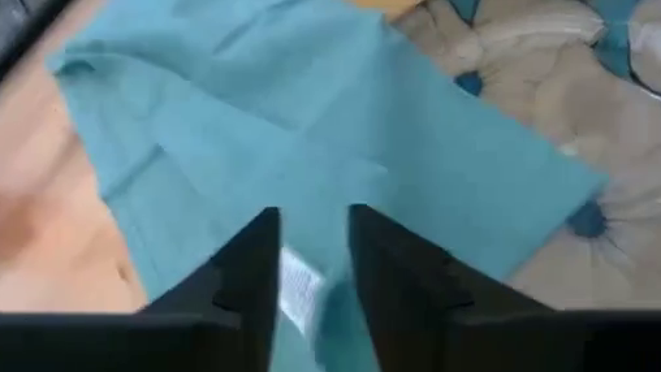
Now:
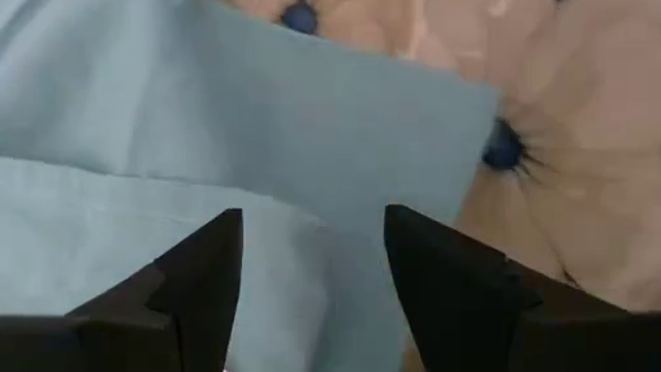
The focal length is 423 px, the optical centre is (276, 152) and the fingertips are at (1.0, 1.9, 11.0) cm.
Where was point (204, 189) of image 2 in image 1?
[357, 160]
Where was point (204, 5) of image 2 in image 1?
[409, 52]
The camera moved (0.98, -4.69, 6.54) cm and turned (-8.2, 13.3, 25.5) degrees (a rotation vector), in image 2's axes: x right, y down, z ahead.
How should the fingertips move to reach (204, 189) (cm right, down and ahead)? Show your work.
In image 1: (357, 160)
Lens distortion: small
With the camera's turn undone = (357, 160) rotated by (8.2, -13.3, -25.5) degrees = (243, 87)
Shift in y = 87 − 189 = -102 px
Pixels from centre = 87 − 152 = -65 px
Depth = (focal length × move down − pixels from centre × move ahead) / shift = (423 × (-4.69) − (-65) × 6.54) / (-102) = (-1983.87 − (-425.1)) / (-102) = -1558.77 / (-102) = 15.3 cm
Right of the camera = (x − centre x) × depth / focal length = (204 − 276) × 15.3 / 423 = -2.6 cm
Down from the camera = (y − centre y) × depth / focal length = (189 − 152) × 15.3 / 423 = 1.3 cm
Offset = (right, down, depth) − fingertips = (-2.6, 1.3, 15.3) − (1.0, 1.9, 11.0) = (-3.6, -0.6, 4.3) cm
If I closed now, would that point be between the fingertips? no
